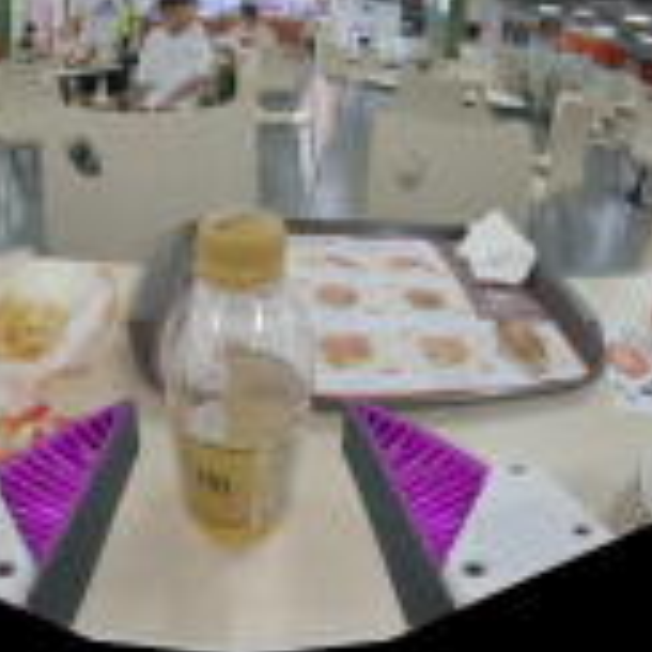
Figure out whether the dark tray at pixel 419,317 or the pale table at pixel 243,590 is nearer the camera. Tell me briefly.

The pale table.

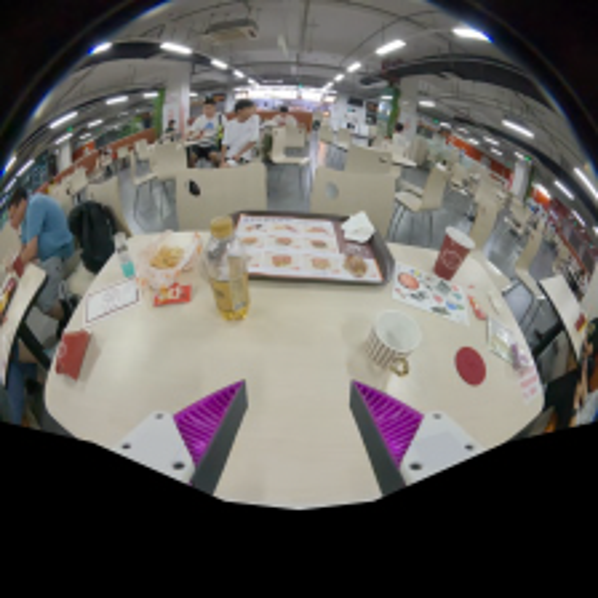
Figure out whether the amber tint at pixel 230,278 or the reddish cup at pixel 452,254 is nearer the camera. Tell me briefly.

The amber tint.

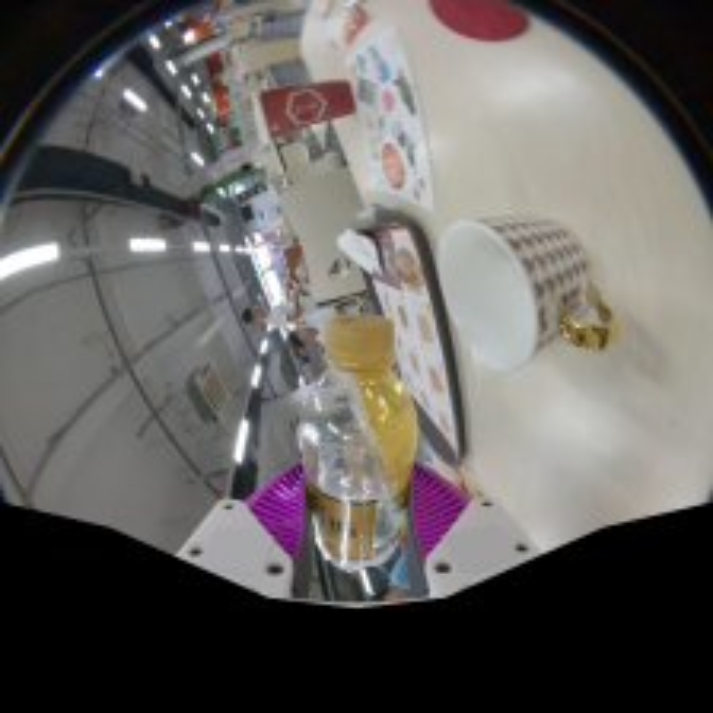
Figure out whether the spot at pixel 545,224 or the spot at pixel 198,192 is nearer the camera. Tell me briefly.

The spot at pixel 545,224.

